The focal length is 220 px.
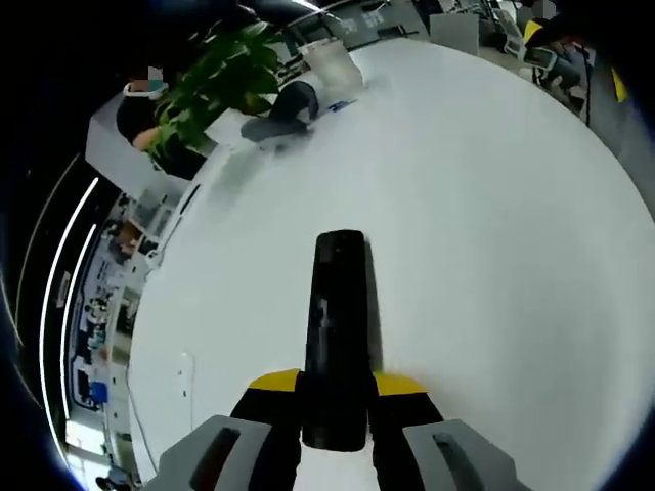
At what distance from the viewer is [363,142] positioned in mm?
236

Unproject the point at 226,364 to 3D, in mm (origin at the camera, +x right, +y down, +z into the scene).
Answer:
(-117, 107, 188)

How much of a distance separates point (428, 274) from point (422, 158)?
0.122m

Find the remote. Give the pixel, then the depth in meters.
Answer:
[338, 327], 0.120 meters

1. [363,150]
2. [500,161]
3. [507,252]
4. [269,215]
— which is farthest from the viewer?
[269,215]

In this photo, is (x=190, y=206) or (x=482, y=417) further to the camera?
(x=190, y=206)

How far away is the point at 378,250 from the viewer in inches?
6.42

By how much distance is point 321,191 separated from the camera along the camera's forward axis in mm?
227

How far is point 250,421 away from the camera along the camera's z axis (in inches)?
2.15

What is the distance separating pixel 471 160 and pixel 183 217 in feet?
2.264

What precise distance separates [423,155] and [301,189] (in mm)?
145

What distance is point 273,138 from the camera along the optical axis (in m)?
0.295

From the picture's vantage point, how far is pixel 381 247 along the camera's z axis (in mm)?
163

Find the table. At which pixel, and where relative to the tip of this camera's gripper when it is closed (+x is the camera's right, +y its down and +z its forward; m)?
(491, 255), offset (0.105, -0.055, -0.006)

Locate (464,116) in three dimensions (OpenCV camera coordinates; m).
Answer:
(0.151, -0.176, 0.182)

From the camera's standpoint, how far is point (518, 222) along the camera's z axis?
0.115m

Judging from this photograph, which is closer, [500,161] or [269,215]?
[500,161]

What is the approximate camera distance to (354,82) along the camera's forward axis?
326mm

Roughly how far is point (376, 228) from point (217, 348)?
0.211 m
